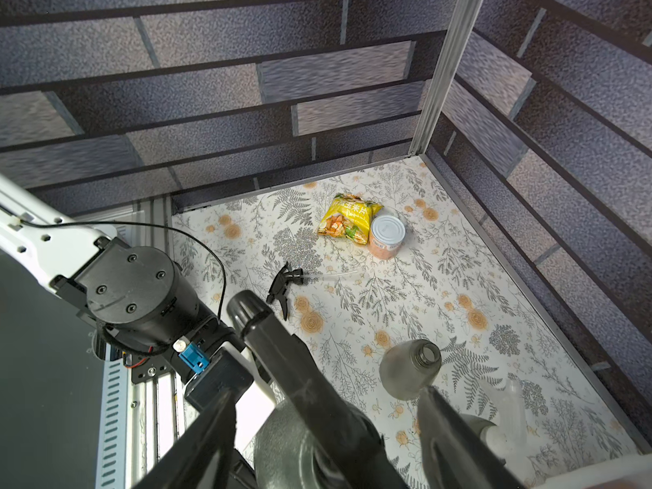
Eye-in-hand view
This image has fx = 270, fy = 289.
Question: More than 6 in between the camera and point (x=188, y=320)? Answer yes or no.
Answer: Yes

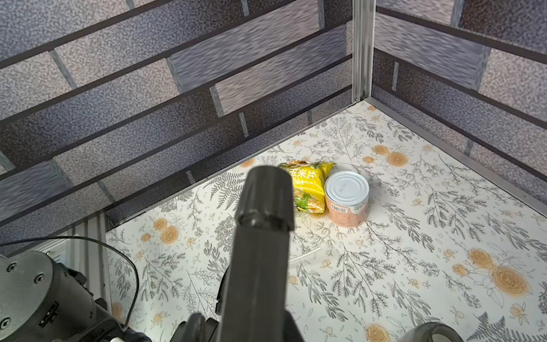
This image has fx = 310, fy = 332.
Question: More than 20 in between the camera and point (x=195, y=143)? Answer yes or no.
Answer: Yes

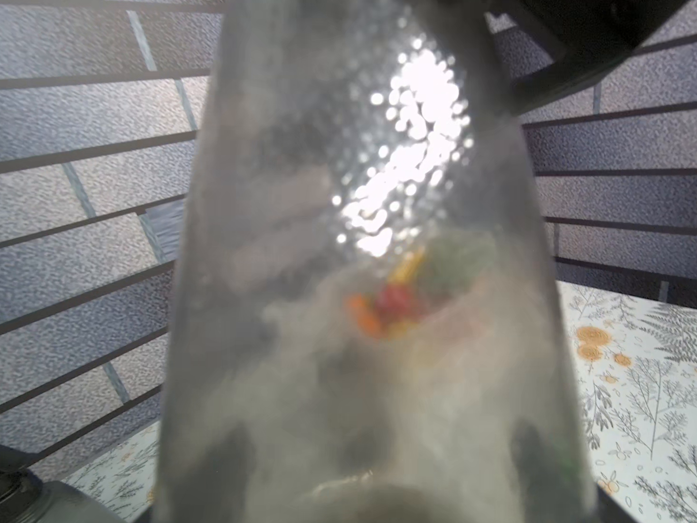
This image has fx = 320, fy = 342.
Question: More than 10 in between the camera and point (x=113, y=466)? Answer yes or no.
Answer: Yes

